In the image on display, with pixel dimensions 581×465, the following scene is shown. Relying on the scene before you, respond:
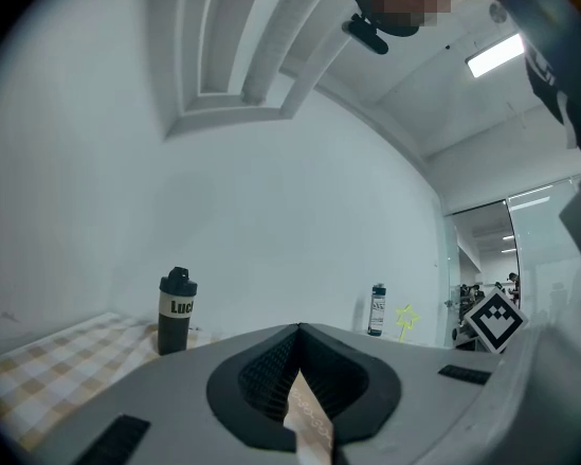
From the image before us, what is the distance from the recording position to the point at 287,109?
0.797 m

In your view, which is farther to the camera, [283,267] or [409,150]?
[409,150]

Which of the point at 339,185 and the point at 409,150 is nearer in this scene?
the point at 339,185

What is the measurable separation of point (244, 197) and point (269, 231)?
0.563 feet

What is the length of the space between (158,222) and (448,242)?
9.125 ft

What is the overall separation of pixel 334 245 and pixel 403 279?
2.269 ft

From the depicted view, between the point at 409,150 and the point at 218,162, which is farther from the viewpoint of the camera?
the point at 409,150

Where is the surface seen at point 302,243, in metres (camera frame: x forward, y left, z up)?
(0.700, -0.051, -0.047)

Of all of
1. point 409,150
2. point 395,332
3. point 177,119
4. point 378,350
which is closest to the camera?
point 378,350

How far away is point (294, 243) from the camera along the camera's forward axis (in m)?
0.686

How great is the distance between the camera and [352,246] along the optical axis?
2.695 feet

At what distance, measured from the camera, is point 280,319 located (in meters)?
0.585

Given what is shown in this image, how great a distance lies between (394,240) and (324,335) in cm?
116.3

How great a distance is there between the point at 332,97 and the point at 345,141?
0.867 meters

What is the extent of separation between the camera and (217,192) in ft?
1.975

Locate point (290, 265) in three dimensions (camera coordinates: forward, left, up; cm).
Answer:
(65.6, 0.1, -13.7)

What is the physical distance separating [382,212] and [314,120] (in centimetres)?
77.7

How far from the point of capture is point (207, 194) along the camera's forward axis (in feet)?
1.920

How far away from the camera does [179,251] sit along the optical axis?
0.503 metres

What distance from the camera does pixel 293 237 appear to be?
2.265 feet

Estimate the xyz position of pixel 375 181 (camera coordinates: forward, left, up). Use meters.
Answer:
(1.050, -0.610, 0.379)

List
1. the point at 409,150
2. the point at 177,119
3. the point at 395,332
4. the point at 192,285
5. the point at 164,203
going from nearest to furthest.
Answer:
the point at 192,285, the point at 164,203, the point at 177,119, the point at 395,332, the point at 409,150

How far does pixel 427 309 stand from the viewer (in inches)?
42.38
